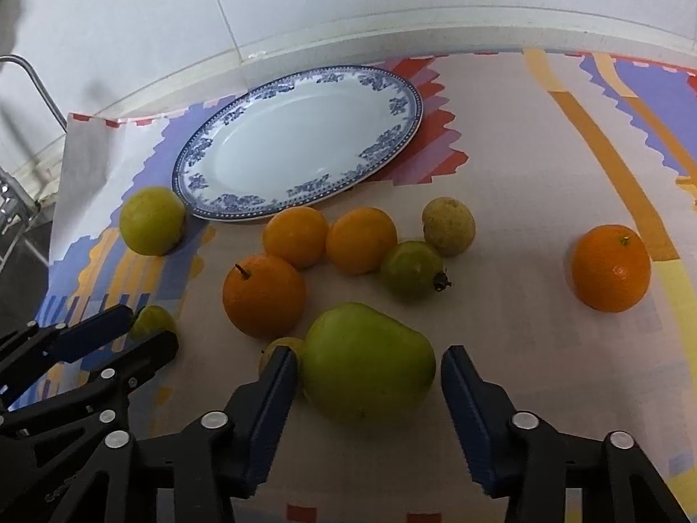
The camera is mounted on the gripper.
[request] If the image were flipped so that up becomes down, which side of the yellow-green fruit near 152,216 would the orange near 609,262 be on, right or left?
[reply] right
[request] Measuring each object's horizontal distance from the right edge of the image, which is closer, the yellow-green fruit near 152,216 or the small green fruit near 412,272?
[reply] the small green fruit
